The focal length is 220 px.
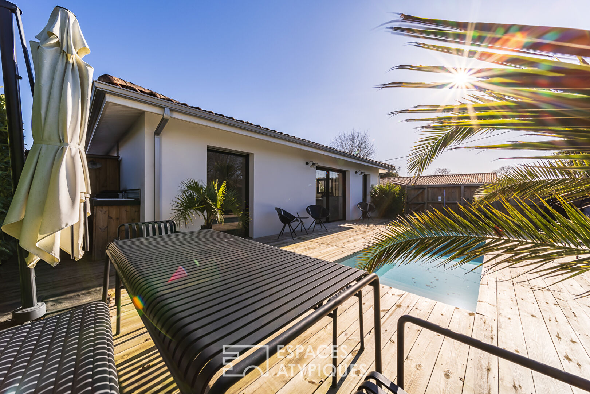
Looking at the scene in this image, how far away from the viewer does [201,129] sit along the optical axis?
462 cm

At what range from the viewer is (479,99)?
108 cm

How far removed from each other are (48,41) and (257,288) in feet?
7.26

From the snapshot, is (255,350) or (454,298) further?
(454,298)

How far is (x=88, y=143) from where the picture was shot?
18.6 ft

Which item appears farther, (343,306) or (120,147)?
(120,147)

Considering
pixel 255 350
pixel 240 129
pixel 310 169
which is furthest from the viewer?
pixel 310 169

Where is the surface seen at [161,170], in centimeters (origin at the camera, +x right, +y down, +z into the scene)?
(-245, -48, 404)

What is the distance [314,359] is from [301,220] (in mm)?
5071

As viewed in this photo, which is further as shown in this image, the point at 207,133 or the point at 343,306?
the point at 207,133

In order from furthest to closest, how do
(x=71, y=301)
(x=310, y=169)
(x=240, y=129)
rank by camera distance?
(x=310, y=169)
(x=240, y=129)
(x=71, y=301)

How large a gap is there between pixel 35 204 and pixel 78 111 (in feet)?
2.31

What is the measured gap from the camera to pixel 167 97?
3650 mm

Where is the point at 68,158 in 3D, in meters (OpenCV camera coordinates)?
(-1.56, -0.26, 1.51)

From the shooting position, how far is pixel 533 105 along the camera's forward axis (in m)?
0.59

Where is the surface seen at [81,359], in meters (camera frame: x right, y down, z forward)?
(-0.87, 0.66, 0.89)

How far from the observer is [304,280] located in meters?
1.13

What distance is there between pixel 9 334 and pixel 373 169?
11788mm

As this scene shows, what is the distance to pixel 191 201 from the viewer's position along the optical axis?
3.85 meters

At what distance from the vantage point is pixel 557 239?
37.9 inches

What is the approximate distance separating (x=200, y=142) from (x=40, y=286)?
316cm

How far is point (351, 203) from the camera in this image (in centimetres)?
961

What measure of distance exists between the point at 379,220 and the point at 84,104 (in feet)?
31.9
